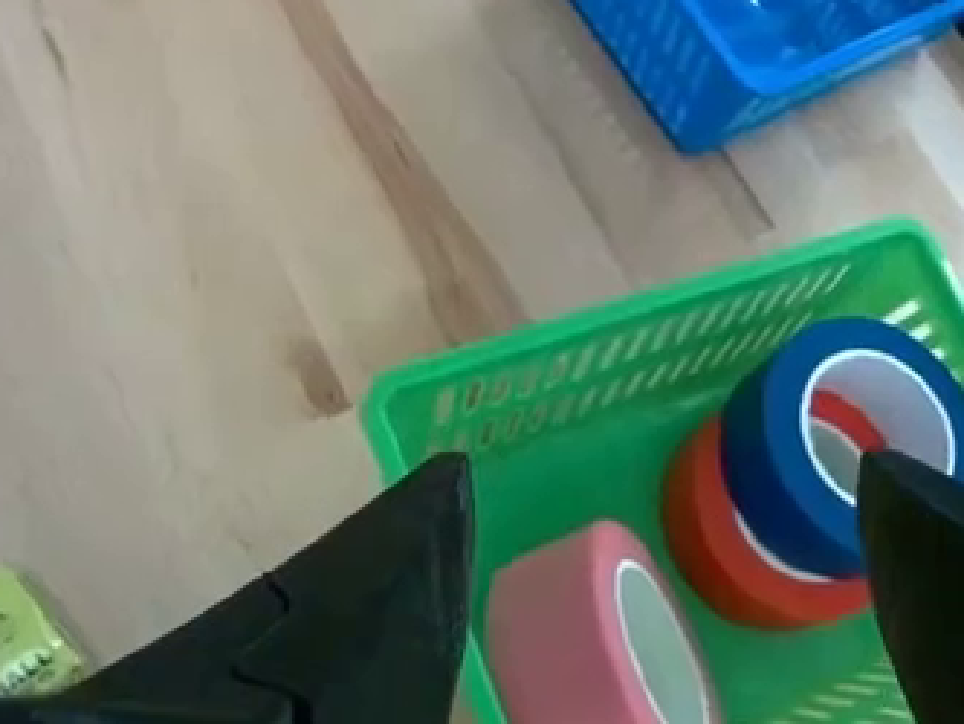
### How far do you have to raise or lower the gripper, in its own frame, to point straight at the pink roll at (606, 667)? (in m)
The up/down move of the end effector in its own frame that lines it up with the pink roll at (606, 667) is 0.063 meters down.

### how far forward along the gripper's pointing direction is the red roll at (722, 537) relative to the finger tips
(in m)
Approximately 0.101 meters.

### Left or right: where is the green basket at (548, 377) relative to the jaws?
Left!

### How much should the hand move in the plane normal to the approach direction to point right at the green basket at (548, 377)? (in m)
Move 0.022 meters to the left and 0.028 meters down.

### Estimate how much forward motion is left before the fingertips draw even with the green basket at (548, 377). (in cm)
Roughly 10.4 centimeters.

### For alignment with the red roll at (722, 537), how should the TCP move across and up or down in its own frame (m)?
The alignment correction needed for the red roll at (722, 537) in gripper coordinates is 0.019 meters to the right and 0.069 meters down.

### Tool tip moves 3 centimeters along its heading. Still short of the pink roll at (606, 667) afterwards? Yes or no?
Yes

